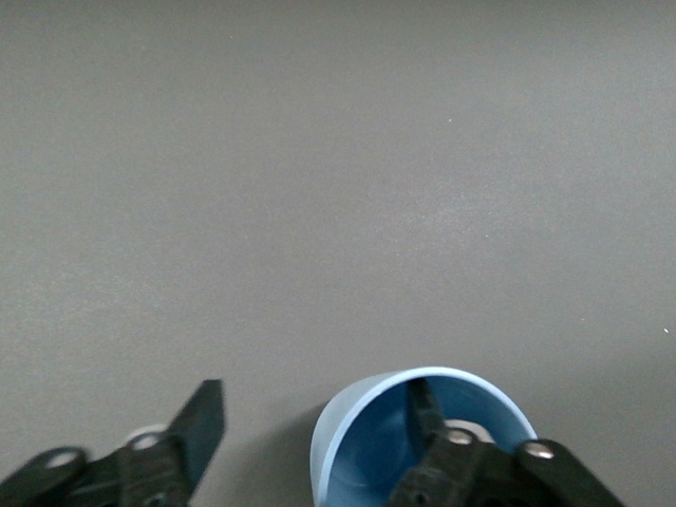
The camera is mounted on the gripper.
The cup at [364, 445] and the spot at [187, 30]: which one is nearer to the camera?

That's the cup at [364, 445].

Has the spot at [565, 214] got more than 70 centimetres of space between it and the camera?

no

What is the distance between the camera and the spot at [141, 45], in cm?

Roughly 26.4 centimetres from the viewpoint.

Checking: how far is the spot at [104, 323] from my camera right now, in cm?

It's about 21.8 centimetres away.

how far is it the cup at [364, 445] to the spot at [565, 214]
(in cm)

It comes to 21.1 centimetres.

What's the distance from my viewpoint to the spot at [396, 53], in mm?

It's 301 millimetres away.

